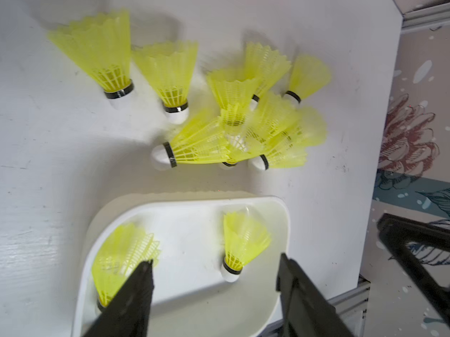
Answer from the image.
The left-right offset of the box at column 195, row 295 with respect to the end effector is 31 mm to the left.
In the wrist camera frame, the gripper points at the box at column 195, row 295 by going down.
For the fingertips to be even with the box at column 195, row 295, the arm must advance 124 mm.
